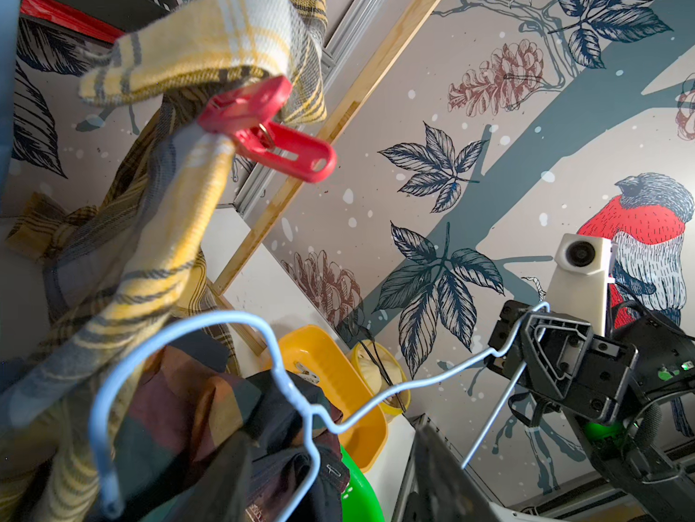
Vertical misalignment, gripper frame, to the red clothespin: how much and which way (mm)? Say it as you would aloud.
=> Up by eighty millimetres.
Along the gripper's pointing direction, would the red clothespin lie beyond a 30 millimetres advance?
=> Yes.
Tell me which way, left or right, the TCP should go for the red clothespin.
=> Left.
